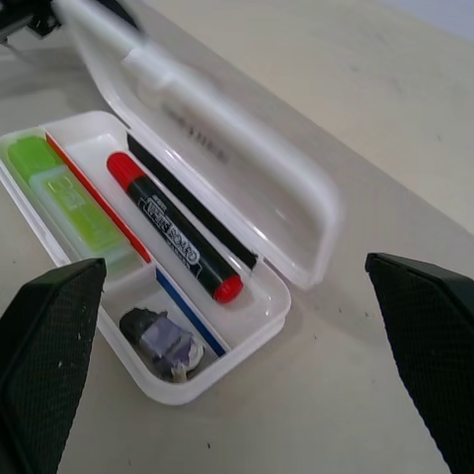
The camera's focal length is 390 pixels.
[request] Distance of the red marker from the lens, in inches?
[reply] 7.9
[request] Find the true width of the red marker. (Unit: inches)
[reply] 0.6
